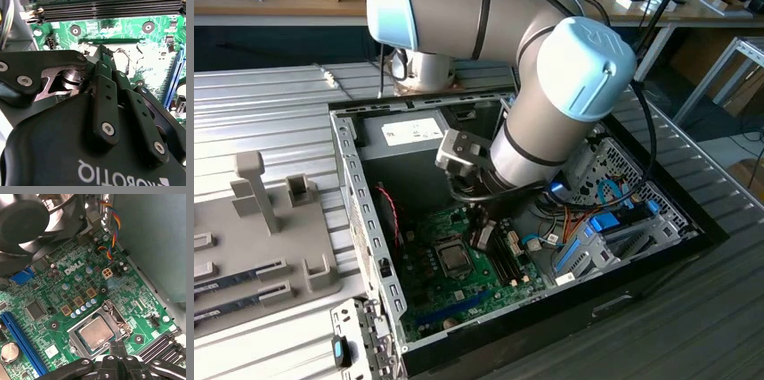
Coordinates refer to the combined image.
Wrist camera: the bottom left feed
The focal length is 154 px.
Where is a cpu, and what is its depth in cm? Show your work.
Position in the image: (94, 333)
Opposite edges: (85, 341), (107, 325)
Size in the image = sqrt((107 - 85)**2 + (341 - 325)**2) = 27 px
True size ~ 3.3 cm
Distance from the camera = focal length * true size / size in the image = 154 * 3.3 / 27 = 18.8 cm
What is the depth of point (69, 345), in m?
0.187
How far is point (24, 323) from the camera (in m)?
0.188
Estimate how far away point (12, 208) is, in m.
0.088
